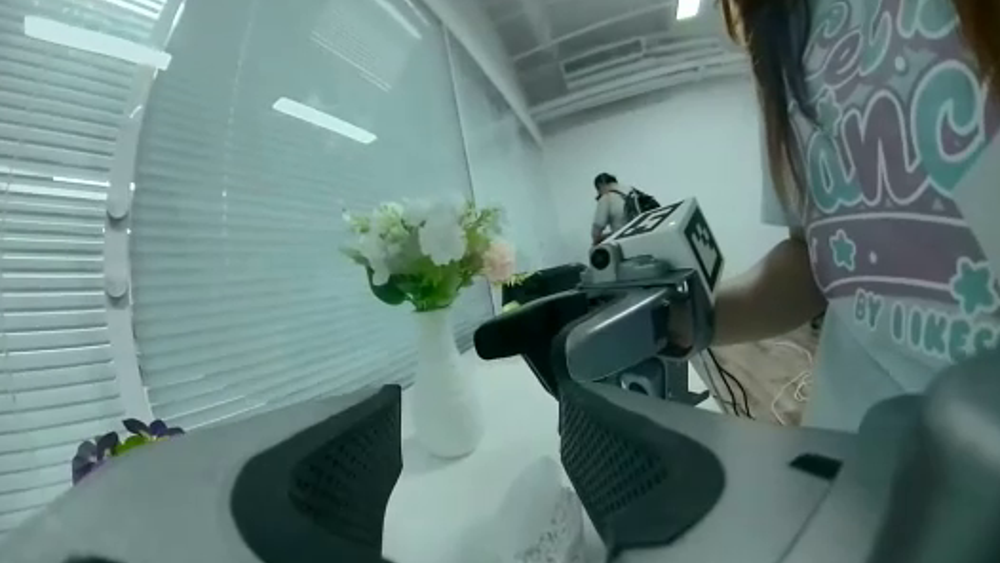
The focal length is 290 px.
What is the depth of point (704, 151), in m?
2.595
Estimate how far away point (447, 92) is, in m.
1.201
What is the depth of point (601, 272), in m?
0.215
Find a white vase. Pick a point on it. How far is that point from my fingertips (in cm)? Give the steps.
Where the fingertips would meet: pixel (493, 378), depth ≈ 11.0 cm
White vase: pixel (445, 404), depth ≈ 33.8 cm
Ahead = object depth - fingertip depth = 33.8 - 11.0 = 22.8 cm
Right of the fingertips ≈ -4.4 cm
Down from the fingertips ≈ 14.8 cm
Distance = √(ahead² + right² + down²) = √(22.8² + (-4.4)² + 14.8²) = 27.5 cm
